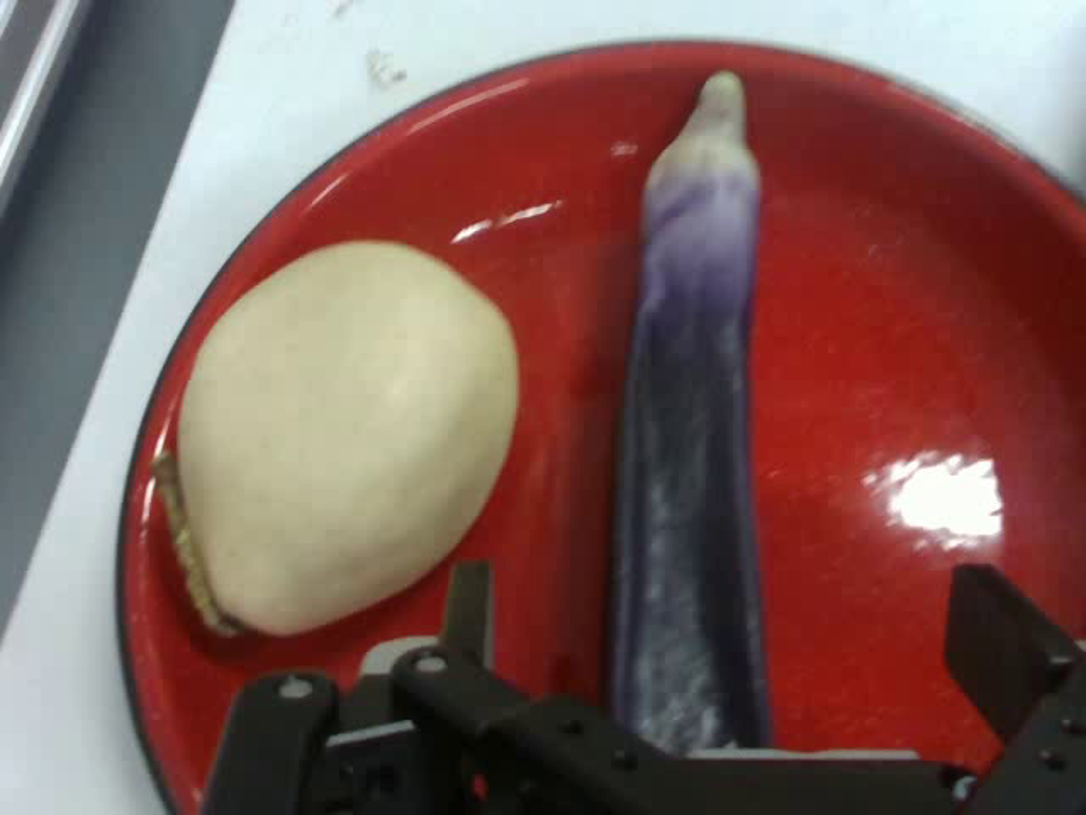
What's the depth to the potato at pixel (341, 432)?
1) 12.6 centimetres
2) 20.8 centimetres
2) 20.8 centimetres
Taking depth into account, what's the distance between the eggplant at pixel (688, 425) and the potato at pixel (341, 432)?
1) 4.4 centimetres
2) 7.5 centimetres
2) 7.5 centimetres
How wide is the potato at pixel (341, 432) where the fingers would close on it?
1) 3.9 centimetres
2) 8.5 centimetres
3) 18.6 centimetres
2) 8.5 centimetres
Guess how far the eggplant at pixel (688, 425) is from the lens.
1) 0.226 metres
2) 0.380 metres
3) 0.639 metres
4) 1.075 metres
1) 0.226 metres
